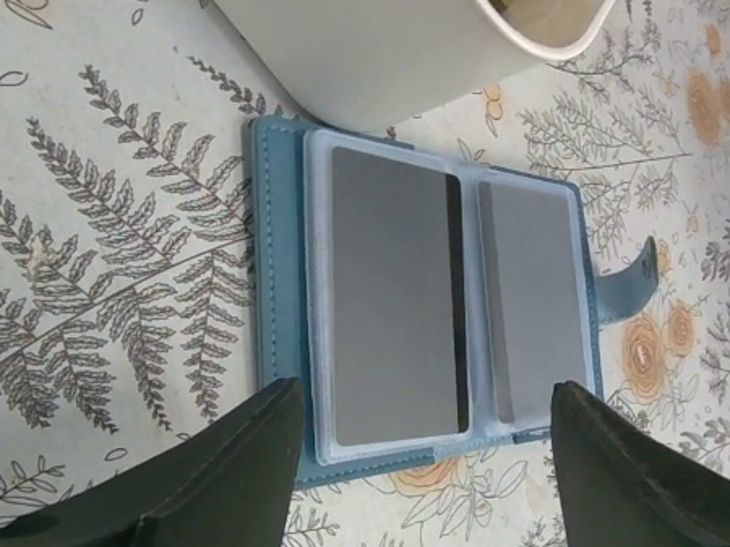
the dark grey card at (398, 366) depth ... 21 centimetres
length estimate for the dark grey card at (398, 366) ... 9 centimetres
